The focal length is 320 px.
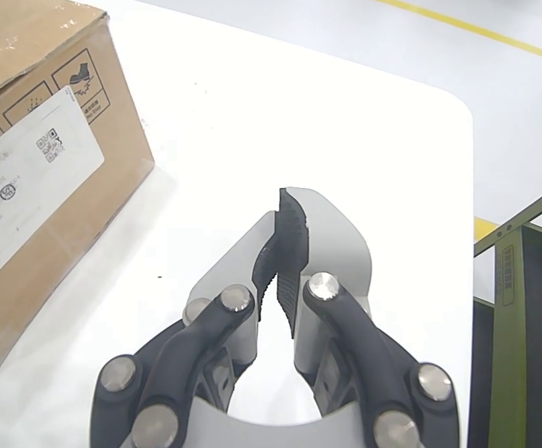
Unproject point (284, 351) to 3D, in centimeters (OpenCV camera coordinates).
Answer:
(0.9, 10.8, 27.3)

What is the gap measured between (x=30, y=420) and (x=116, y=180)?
20.0cm

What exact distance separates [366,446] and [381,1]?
237.0 cm

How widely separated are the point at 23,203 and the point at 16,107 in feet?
0.218

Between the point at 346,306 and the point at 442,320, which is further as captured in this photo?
the point at 442,320

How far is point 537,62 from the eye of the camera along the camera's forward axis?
5.714 feet

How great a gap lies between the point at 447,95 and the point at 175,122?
39.5cm

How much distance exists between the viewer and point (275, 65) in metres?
0.452

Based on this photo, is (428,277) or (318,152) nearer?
(428,277)

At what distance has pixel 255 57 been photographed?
459 millimetres

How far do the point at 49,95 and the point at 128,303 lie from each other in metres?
0.171

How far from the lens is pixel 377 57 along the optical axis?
1.560 m

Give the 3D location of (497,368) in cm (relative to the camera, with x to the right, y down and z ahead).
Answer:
(34.2, 22.1, 46.3)

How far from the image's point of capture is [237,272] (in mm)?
99

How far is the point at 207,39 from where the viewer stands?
46.8 centimetres

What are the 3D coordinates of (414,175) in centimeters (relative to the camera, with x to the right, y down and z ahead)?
(17.1, -5.8, 37.7)

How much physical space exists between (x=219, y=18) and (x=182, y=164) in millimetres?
1572

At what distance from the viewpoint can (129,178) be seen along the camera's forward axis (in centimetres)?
31.7

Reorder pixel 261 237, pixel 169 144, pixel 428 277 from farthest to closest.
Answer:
1. pixel 169 144
2. pixel 428 277
3. pixel 261 237

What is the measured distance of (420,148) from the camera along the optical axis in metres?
0.399

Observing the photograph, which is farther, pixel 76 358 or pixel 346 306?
pixel 76 358

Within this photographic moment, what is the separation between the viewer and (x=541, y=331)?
1.621 ft

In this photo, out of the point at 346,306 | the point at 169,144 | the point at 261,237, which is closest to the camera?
the point at 346,306
